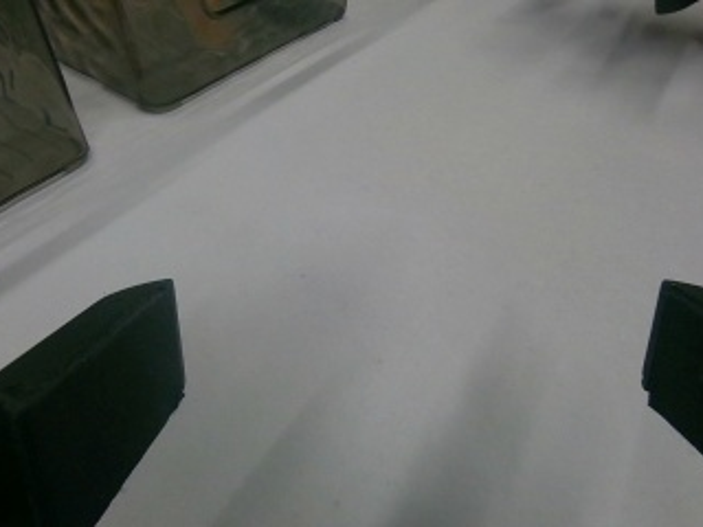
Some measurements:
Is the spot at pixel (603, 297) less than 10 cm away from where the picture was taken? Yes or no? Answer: No
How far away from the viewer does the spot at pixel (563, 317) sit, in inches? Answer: 6.5 in
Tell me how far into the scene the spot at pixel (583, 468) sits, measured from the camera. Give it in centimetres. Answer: 13.1 cm
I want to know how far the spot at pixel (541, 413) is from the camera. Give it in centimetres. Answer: 14.1 cm
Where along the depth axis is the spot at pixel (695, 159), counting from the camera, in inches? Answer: 9.3 in
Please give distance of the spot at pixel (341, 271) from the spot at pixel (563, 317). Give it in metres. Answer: 0.079 m
